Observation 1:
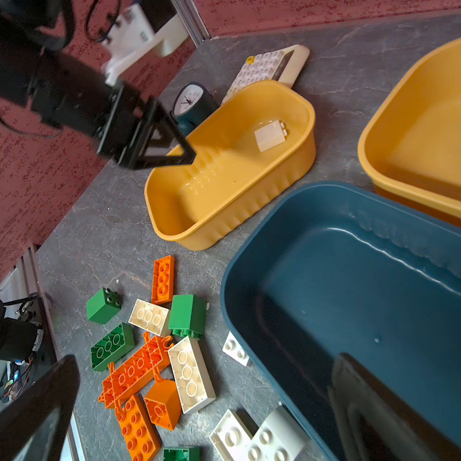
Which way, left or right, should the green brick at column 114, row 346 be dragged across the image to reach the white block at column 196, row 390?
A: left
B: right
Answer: B
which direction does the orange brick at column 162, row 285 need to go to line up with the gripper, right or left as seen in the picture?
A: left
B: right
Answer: B
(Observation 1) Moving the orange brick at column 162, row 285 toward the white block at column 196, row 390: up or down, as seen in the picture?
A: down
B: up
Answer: A
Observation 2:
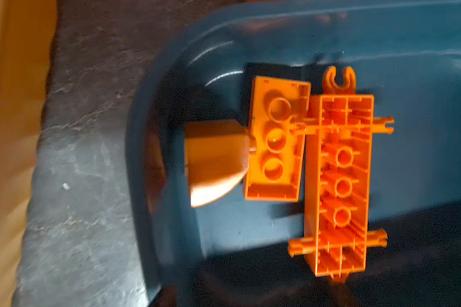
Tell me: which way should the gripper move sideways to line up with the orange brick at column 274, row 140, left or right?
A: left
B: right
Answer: B
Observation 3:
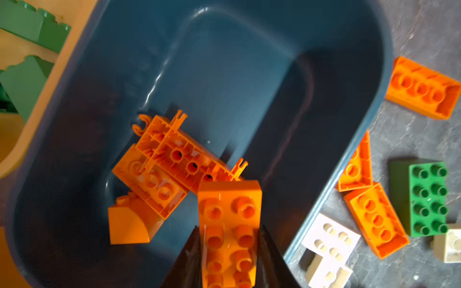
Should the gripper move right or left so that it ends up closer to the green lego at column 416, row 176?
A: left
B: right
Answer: B
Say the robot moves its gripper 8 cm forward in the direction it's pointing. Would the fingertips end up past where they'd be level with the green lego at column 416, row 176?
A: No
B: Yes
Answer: B
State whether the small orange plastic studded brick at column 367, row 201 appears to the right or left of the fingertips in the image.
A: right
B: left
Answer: A
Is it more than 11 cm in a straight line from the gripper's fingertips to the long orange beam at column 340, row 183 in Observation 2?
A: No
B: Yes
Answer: A
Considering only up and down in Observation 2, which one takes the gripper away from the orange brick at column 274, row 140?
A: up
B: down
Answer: B
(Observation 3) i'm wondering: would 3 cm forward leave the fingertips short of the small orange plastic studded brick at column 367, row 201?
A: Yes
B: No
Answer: A
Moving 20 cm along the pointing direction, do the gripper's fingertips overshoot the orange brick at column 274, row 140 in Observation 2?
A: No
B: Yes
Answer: B
